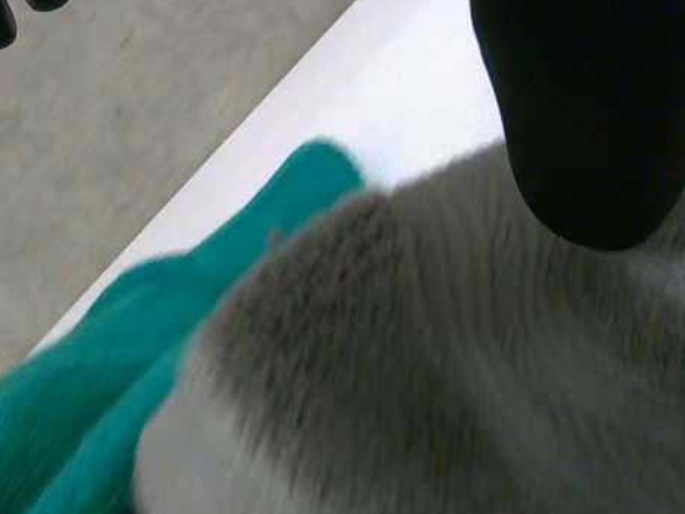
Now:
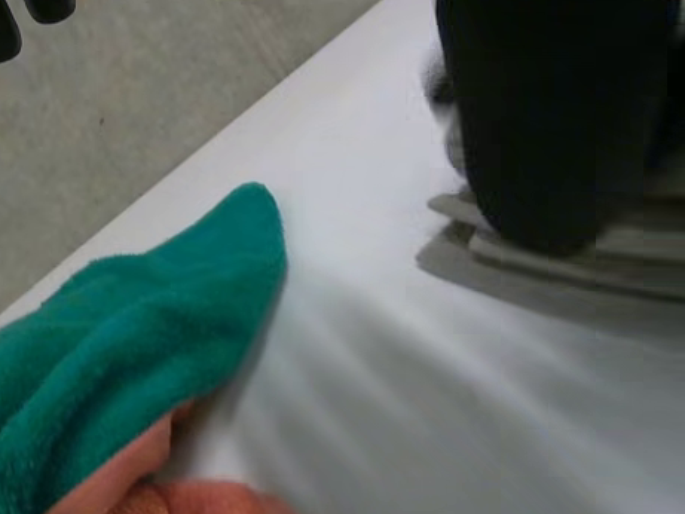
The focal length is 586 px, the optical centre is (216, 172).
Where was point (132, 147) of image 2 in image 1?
[157, 140]
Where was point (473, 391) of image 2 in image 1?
out of view
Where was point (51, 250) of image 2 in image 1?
[79, 271]
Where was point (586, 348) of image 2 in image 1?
out of view
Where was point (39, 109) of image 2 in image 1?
[43, 108]
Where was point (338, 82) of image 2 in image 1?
[394, 17]
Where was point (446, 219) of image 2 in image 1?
hidden
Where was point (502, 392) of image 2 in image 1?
out of view
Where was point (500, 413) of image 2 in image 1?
out of view
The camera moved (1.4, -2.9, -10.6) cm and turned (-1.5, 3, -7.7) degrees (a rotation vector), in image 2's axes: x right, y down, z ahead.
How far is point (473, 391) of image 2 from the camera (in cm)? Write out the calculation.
Same point in image 1: out of view, so can't triangulate
Depth: about 22.3 cm
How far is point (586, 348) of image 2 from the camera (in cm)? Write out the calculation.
Same point in image 1: out of view, so can't triangulate
Depth: about 21.0 cm
